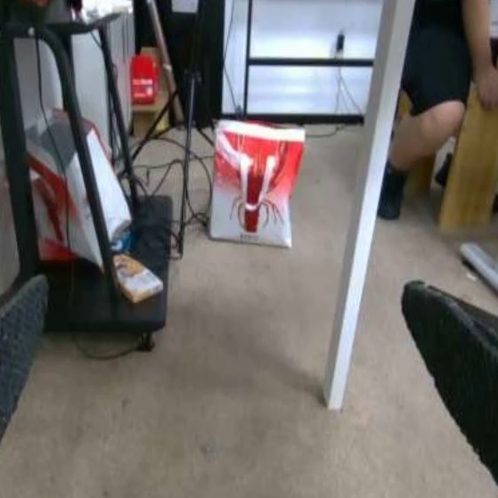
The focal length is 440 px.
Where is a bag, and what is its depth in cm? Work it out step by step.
Location: (257, 157)
Opposite edges: (213, 178), (293, 187)
Span in pixels = √((293 - 213)² + (187 - 178)²) = 81 px
Real span ≈ 26.7 cm
Depth = focal length × real span / span in pixels = 440 × 26.7 / 81 = 145.0 cm
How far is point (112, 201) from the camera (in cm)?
116.0
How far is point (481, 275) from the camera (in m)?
1.375
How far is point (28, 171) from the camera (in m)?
1.009
